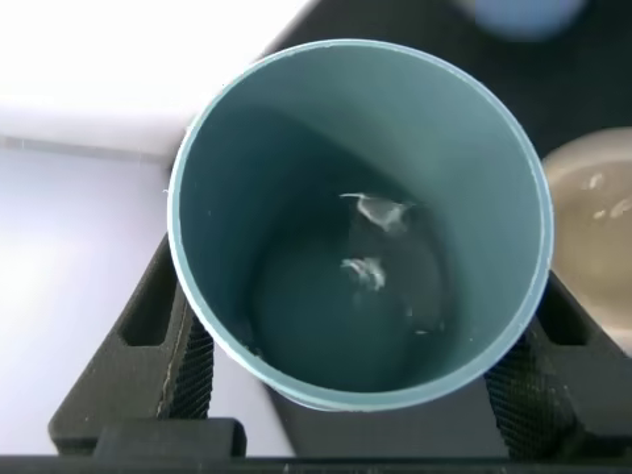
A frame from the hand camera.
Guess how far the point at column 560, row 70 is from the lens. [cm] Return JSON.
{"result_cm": 26.5}
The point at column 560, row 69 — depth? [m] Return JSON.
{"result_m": 0.265}
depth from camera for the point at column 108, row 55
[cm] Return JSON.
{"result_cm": 34.5}
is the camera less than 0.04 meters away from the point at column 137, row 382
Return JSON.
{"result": false}
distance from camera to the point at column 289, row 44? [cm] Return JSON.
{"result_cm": 38.4}
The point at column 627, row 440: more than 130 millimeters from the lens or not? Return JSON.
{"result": false}
